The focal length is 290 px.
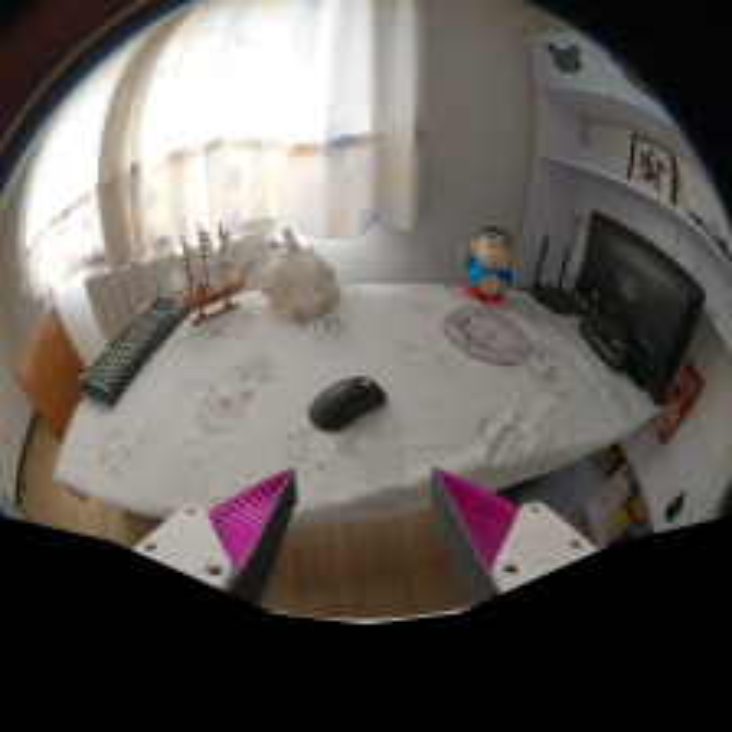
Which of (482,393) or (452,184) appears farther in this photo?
(452,184)

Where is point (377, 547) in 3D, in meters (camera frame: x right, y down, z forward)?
(0.045, 0.733, 0.980)

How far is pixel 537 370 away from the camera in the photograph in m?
0.545

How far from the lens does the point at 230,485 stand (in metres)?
0.319

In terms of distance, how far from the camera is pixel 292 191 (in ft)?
2.306

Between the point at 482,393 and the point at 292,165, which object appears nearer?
the point at 482,393

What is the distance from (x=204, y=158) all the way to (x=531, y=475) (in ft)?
3.683

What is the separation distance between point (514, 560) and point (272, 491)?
0.106m

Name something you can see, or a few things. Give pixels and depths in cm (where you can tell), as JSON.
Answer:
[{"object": "plate", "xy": [488, 334], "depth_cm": 63.2}, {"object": "figurine", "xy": [488, 263], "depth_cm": 66.4}, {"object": "monitor", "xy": [638, 302]}, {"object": "conch shell", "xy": [302, 285], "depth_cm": 59.2}, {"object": "black keyboard", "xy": [135, 344], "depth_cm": 46.5}, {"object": "dark computer mouse", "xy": [344, 403], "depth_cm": 42.0}]

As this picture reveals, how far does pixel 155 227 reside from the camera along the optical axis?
27.72 inches

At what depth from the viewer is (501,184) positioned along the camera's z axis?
799mm

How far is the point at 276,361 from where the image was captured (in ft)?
1.702

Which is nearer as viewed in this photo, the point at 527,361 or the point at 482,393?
the point at 482,393

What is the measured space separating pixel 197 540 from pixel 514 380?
0.570 metres

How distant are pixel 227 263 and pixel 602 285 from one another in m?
1.050

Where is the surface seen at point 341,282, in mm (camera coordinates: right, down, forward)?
(-91, -301, 1015)

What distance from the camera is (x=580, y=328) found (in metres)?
0.682

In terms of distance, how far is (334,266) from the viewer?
0.971 meters
